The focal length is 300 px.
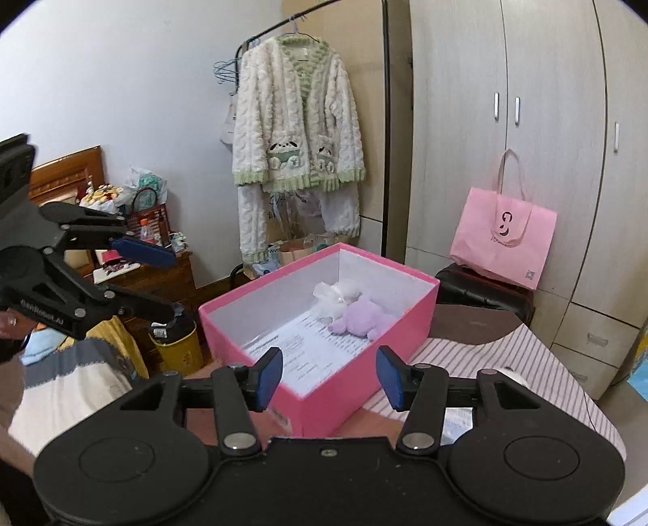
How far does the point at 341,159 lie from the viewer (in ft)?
3.870

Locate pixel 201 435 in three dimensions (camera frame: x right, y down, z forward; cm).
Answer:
(-15.8, 18.6, 32.1)

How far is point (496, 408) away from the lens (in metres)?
0.064

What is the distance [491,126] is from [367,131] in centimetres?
57.9

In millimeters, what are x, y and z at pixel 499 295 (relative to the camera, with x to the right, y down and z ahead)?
(531, 29, 834)

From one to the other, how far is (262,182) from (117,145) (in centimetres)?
84.5

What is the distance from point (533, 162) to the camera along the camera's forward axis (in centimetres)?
74.5

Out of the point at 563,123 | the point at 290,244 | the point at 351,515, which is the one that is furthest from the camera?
the point at 290,244

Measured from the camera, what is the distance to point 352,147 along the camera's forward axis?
1.153 meters

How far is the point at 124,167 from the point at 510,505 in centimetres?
164.8

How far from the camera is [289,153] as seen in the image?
3.424 feet

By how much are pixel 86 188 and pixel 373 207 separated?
54.89 inches

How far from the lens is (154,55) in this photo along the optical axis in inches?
38.14

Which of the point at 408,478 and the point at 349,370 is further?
the point at 349,370

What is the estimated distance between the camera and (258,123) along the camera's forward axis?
94.2 centimetres

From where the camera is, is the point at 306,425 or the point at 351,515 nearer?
the point at 351,515

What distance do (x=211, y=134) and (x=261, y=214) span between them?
67.7 centimetres

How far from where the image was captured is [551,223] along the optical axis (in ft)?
2.334

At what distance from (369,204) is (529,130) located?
0.819m

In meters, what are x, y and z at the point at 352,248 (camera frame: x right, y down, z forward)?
(0.042, -0.066, 0.529)

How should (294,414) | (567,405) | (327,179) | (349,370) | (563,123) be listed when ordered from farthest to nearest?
(327,179) → (563,123) → (567,405) → (349,370) → (294,414)

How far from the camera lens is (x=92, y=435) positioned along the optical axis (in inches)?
1.83

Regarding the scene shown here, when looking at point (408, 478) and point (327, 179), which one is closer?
point (408, 478)
